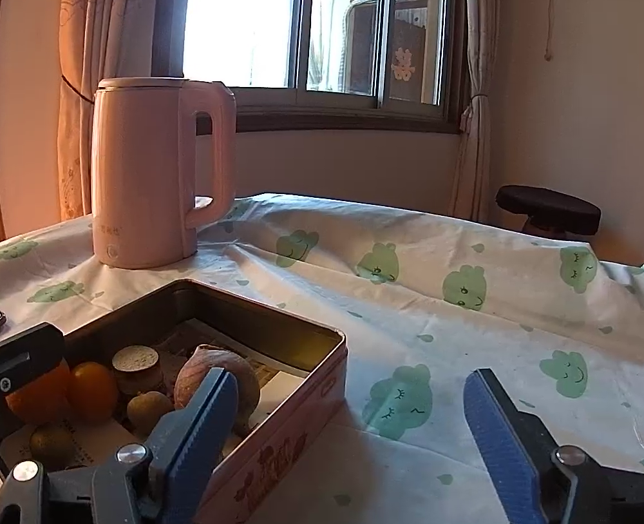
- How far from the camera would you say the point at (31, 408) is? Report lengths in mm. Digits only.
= 159
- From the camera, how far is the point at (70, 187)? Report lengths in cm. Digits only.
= 86.5
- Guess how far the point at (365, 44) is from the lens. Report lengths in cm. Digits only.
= 168.2
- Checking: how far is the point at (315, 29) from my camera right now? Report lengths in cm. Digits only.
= 145.0
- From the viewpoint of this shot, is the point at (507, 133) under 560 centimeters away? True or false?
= true
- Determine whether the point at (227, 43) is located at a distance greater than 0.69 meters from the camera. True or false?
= true
